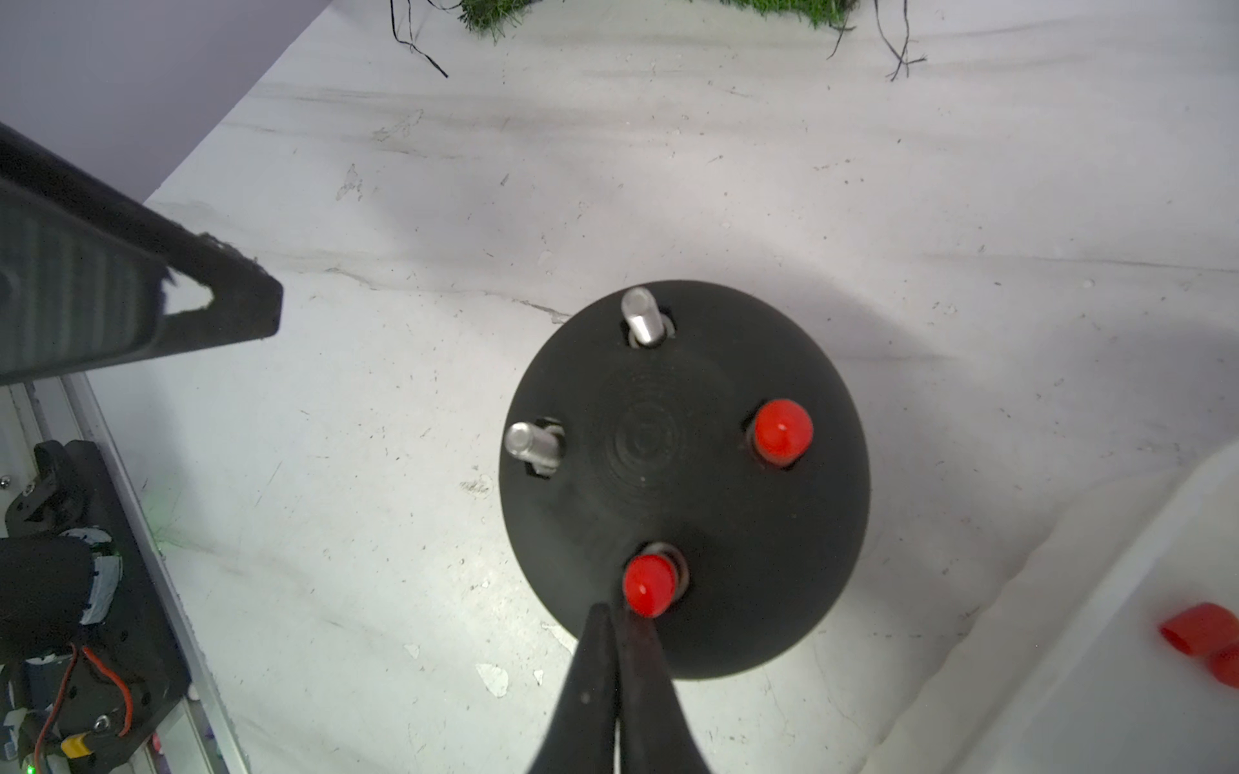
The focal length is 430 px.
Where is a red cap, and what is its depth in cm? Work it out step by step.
Pixel: (781, 426)
Endpoints: (758, 454), (803, 409)
Apparent span = √((803 - 758)² + (454 - 409)²) = 64 px
Actual span ≈ 1.2 cm
Depth = focal length × actual span / apparent span = 430 × 1.2 / 64 = 8.1 cm
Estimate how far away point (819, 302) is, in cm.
21.8
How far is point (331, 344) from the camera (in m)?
0.284
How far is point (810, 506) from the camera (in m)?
0.102
